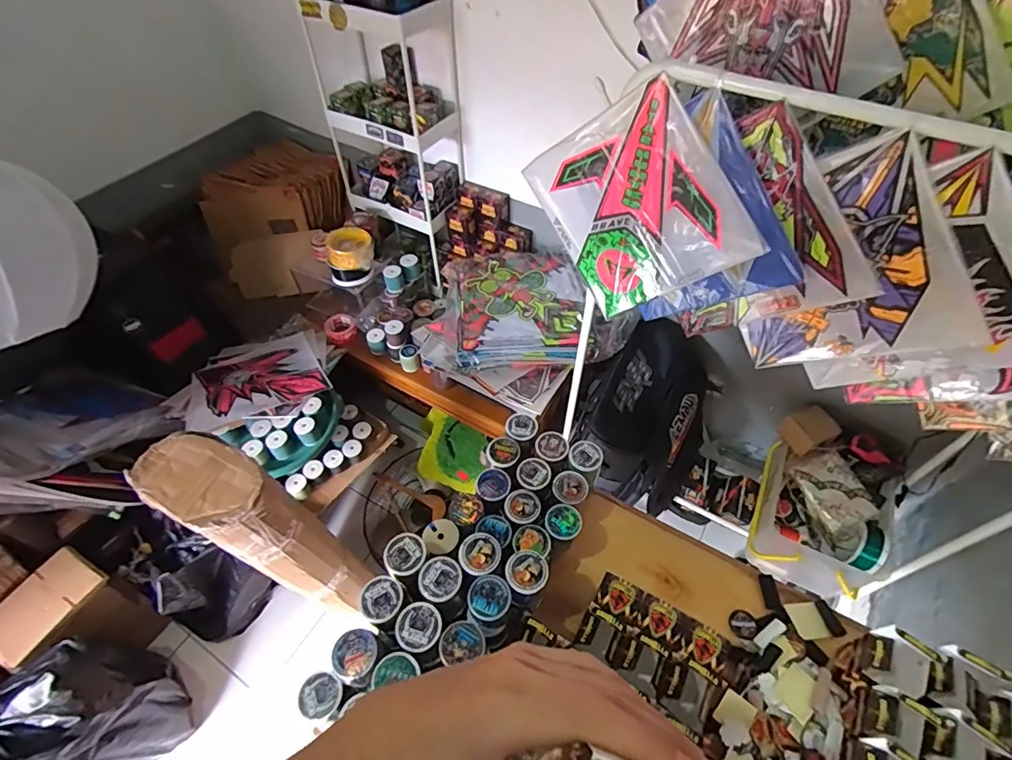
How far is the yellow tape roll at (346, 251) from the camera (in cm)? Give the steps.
Edge pixels: (325, 248), (374, 248)
Physical span ~ 14.6 cm
Span in pixels = 374 - 325 = 49 px
Focal length ~ 490 px
Distance = focal length * physical span / span in pixels = 490 * 14.6 / 49 = 146.0 cm
